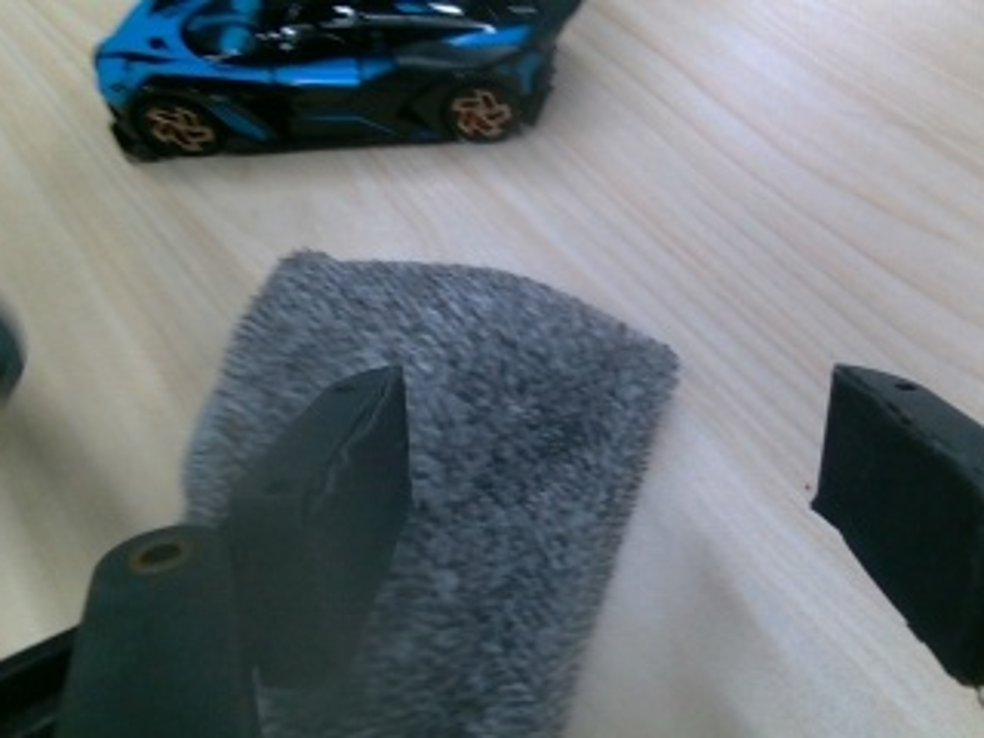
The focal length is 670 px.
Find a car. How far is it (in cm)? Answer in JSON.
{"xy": [330, 59], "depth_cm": 18.4}
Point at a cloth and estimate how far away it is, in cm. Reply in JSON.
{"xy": [447, 493], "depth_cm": 13.1}
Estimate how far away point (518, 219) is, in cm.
18.6
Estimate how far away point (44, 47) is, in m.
0.224
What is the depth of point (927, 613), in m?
0.077
